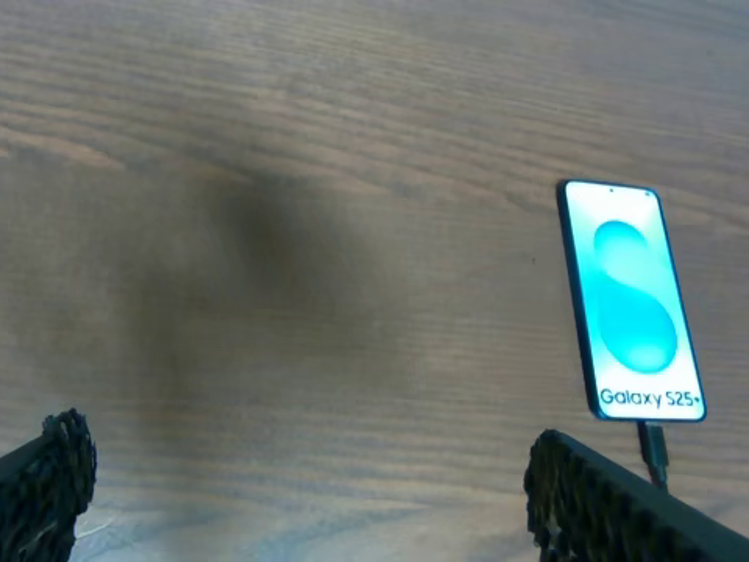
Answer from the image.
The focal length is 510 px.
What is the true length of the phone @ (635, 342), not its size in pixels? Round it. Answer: 16 cm
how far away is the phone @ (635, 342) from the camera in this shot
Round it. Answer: 31 cm
